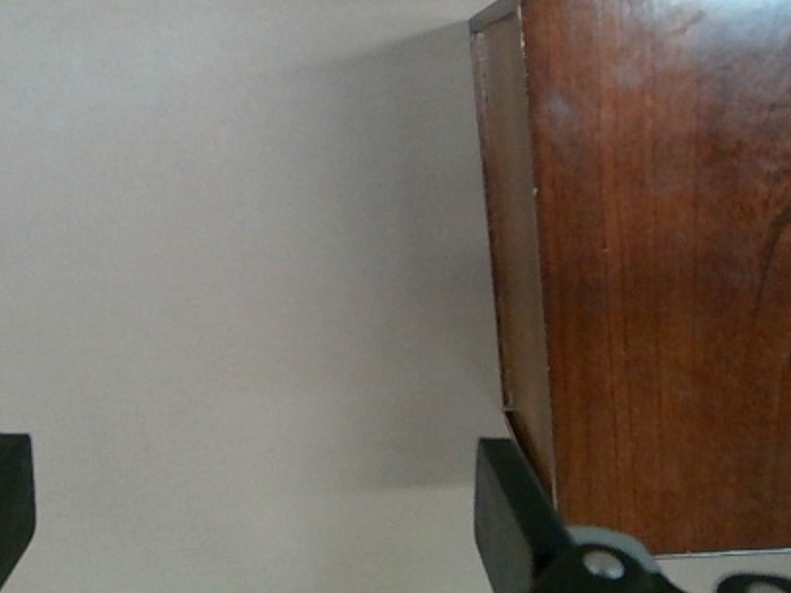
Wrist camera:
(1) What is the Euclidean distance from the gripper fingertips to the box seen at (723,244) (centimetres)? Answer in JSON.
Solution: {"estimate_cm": 35.8}
